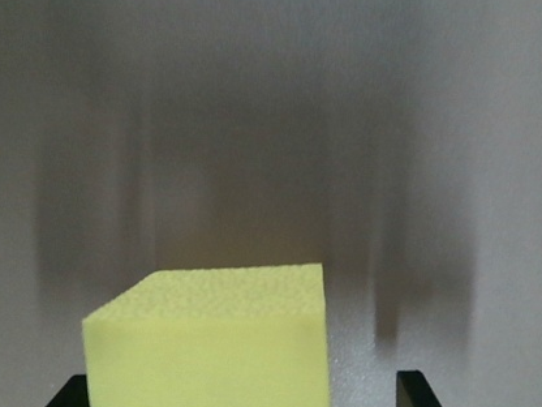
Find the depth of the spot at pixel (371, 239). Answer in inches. approx. 6.7 in
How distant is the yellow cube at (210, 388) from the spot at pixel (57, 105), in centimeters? approx. 11.4 cm
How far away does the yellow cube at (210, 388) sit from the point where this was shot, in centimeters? approx. 11.7 cm
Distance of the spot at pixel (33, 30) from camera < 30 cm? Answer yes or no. yes
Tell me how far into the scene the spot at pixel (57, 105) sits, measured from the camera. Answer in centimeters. approx. 17.7 cm
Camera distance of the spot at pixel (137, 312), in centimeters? approx. 12.5 cm
